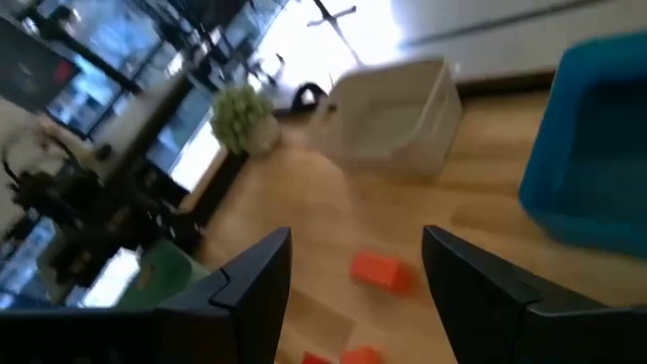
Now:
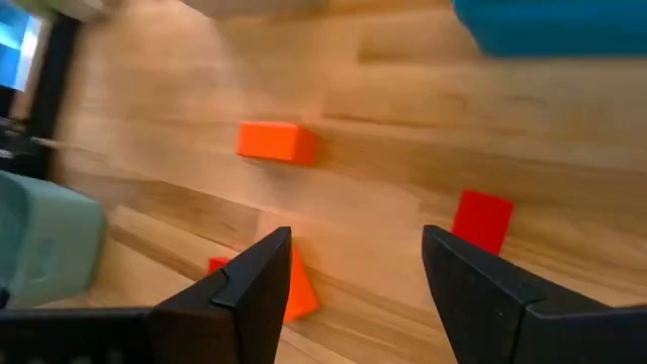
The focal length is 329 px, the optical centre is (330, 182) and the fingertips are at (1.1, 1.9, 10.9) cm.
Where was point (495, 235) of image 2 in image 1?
out of view
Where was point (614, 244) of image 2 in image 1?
out of view
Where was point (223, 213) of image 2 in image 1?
[324, 318]
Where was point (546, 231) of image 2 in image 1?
out of view
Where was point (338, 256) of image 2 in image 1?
out of view
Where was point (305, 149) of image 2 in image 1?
[402, 280]
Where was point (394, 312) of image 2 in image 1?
out of view
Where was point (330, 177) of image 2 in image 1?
[416, 307]
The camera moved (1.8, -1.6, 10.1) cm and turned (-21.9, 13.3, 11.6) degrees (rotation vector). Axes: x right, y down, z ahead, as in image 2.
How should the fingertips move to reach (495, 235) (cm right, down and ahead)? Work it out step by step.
Match in image 1: out of view, so can't triangulate
Estimated depth ≈ 20.4 cm
Right of the camera = (x − centre x) × depth / focal length = (495 − 330) × 20.4 / 329 = 10.2 cm
Down from the camera = (y − centre y) × depth / focal length = (235 − 182) × 20.4 / 329 = 3.3 cm
Offset = (right, down, depth) − fingertips = (10.2, 3.3, 20.4) − (1.1, 1.9, 10.9) = (9.1, 1.4, 9.5) cm
Between the fingers? no
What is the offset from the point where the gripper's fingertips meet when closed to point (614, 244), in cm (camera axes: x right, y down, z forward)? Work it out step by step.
Match in image 1: out of view, so can't triangulate
Estimated depth ≈ 17.9 cm
Right of the camera ≈ 15.7 cm
Down from the camera ≈ 3.4 cm
Offset = (right, down, depth) − fingertips = (15.7, 3.4, 17.9) − (1.1, 1.9, 10.9) = (14.6, 1.5, 7.0) cm
Between the fingers? no
